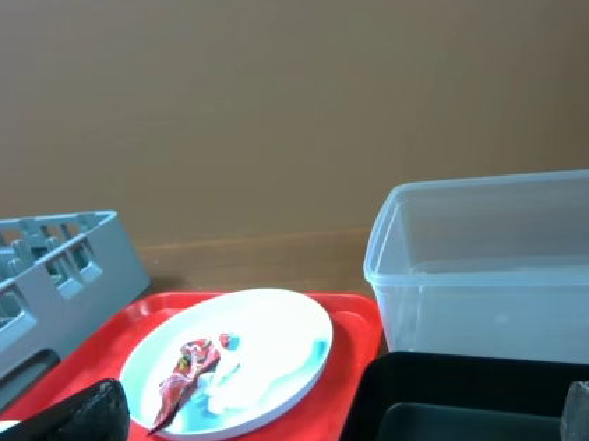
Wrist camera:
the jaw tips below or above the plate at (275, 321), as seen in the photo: below
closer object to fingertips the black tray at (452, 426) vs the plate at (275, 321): black tray
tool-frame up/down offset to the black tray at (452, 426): 17.5 cm down
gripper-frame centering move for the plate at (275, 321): 6.9 cm left, 18.7 cm down
